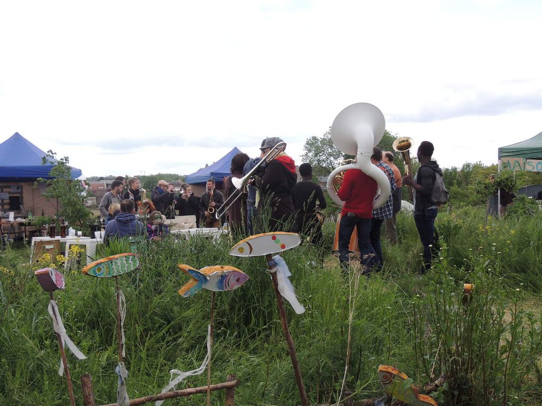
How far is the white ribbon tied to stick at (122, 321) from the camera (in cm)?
196.9
